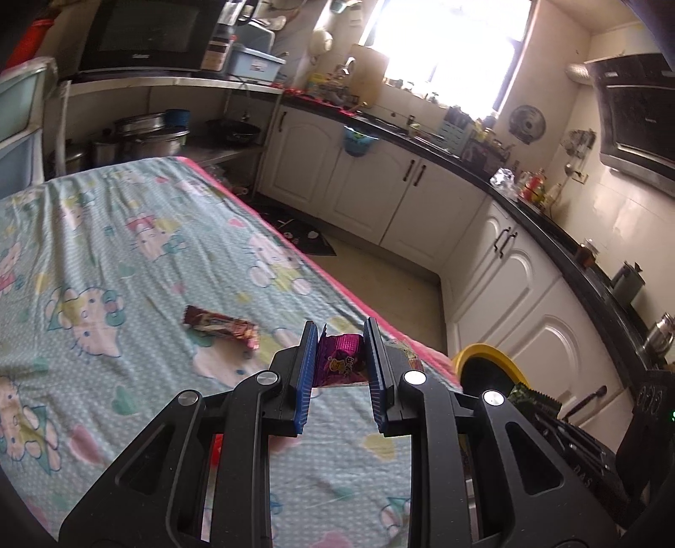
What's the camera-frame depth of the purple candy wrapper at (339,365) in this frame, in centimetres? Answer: 11 cm
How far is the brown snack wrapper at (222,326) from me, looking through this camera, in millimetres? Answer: 243 mm
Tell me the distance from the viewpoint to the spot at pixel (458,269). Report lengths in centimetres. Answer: 129 cm
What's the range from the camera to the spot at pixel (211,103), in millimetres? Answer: 1179 mm
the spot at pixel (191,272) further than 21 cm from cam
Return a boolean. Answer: true
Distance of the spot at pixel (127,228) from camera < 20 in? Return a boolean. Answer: true
